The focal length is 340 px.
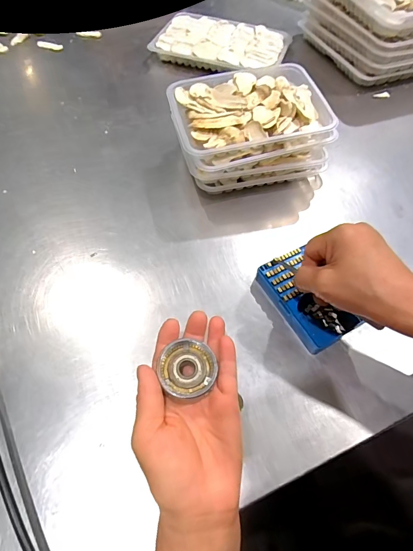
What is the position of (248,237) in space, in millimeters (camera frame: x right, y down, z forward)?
(51, -46, 410)

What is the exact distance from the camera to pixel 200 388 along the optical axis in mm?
267

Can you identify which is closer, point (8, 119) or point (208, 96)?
point (208, 96)

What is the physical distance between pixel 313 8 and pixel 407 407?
67.9 centimetres

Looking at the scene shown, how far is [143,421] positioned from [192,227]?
0.24m

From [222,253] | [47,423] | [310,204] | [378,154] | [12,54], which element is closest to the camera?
[47,423]

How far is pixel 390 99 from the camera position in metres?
0.57

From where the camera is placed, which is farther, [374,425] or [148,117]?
[148,117]

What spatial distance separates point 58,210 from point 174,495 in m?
0.34

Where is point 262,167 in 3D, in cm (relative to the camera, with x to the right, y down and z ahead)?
(7.0, -13.5, 42.1)

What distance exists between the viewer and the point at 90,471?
28.1 centimetres

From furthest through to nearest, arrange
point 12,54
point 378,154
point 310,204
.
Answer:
point 12,54
point 378,154
point 310,204

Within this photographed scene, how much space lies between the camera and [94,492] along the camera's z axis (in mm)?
275

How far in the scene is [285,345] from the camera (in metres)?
0.34

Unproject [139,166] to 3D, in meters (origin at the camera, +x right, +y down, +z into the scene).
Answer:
(-0.095, -0.153, 0.474)

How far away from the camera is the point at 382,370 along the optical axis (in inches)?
12.89

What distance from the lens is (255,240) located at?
1.340ft

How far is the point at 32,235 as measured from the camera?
0.40 meters

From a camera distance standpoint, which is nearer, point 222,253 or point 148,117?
point 222,253

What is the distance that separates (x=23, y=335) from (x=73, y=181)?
0.21 metres

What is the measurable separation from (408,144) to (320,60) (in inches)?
10.60

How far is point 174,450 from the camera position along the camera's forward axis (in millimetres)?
233

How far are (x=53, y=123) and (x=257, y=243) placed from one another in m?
0.37
